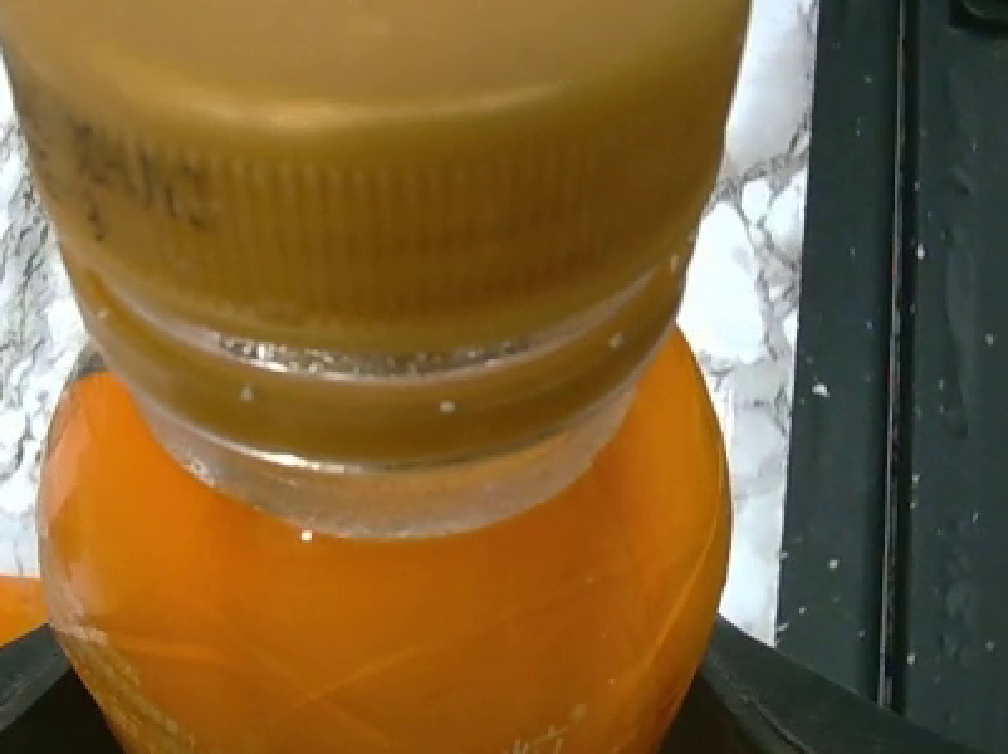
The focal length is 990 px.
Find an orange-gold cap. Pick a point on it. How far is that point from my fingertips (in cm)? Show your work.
Where the fingertips would meet: pixel (399, 578), depth ≈ 14.9 cm
Orange-gold cap: pixel (365, 96), depth ≈ 4.1 cm
Forward = object depth - fingertip depth = 4.1 - 14.9 = -10.8 cm
Right of the fingertips ≈ 0.3 cm
Down from the fingertips ≈ -3.4 cm
Distance = √(forward² + right² + down²) = √((-10.8)² + 0.3² + (-3.4)²) = 11.3 cm
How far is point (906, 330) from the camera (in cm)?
32.6
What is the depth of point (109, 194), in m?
0.045
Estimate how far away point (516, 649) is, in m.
0.069
